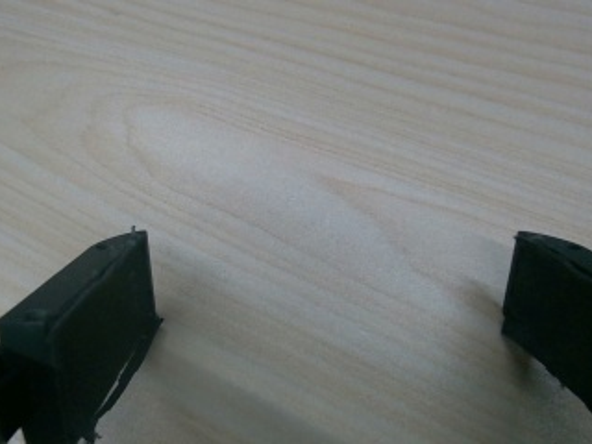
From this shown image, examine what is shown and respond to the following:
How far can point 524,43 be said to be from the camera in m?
0.146

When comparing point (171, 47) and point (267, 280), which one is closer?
point (267, 280)

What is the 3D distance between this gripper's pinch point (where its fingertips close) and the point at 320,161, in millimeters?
27

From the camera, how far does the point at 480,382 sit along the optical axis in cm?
9.3

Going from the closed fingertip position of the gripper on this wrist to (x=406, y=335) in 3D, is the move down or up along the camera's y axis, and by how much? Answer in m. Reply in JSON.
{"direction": "down", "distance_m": 0.021}

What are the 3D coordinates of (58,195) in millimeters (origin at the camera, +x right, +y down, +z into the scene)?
(-70, -8, 117)

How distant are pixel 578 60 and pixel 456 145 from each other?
6.3 centimetres

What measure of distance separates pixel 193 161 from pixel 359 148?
0.168 feet

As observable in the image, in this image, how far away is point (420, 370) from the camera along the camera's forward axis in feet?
0.309

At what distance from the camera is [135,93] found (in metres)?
0.137

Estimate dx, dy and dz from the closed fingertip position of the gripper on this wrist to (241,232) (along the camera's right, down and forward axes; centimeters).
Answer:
(-2.3, -0.4, -0.1)

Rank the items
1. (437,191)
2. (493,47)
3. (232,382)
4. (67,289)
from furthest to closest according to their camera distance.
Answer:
(493,47), (437,191), (232,382), (67,289)

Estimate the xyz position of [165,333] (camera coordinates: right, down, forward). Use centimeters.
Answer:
(-3.2, 2.8, 9.9)

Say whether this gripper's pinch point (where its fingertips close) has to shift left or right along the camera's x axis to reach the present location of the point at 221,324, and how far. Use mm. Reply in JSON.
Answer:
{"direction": "left", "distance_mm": 26}

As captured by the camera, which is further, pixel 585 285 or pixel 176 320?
pixel 176 320

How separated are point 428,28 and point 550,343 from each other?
122 millimetres

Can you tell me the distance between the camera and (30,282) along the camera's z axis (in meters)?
0.105

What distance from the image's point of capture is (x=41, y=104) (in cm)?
13.5

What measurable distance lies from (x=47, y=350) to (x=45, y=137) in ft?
0.320

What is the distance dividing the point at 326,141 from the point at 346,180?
0.015 m

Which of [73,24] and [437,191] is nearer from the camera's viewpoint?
[437,191]

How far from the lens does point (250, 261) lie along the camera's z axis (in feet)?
0.352

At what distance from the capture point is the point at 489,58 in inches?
5.62

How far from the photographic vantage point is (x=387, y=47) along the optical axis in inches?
5.75

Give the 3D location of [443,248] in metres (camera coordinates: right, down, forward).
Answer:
(0.040, 0.007, 0.109)

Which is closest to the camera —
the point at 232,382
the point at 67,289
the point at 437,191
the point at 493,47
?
the point at 67,289

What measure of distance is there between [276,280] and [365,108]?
0.215ft
